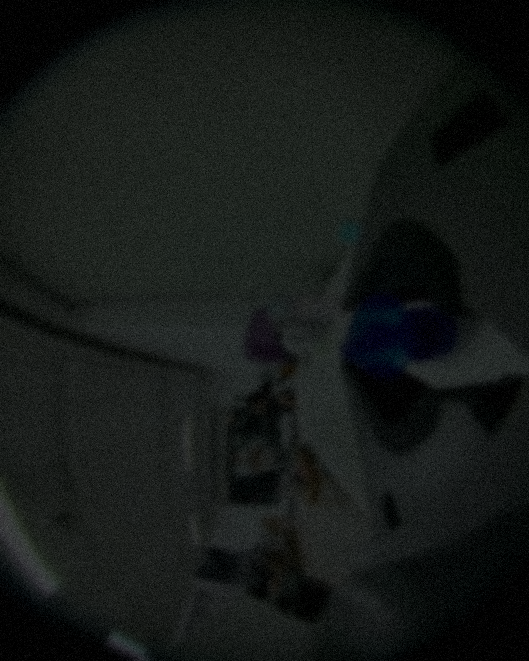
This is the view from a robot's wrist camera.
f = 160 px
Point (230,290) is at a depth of seven hundred thirty-five millimetres.
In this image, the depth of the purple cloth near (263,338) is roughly four hundred twenty-nine millimetres.
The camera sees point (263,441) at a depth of three thousand seven hundred ninety-five millimetres.
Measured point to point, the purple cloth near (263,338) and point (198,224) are three hundred eighty-nine millimetres apart.
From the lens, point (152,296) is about seven hundred fifty-six millimetres away.
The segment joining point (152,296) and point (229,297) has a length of four hundred sixty-three millimetres.
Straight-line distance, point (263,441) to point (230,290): four thousand three hundred seventy-nine millimetres.
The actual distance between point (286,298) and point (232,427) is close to four thousand one hundred eighty-four millimetres.
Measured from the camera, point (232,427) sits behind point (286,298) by three thousand sixty-three millimetres.
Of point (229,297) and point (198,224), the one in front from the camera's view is point (198,224).
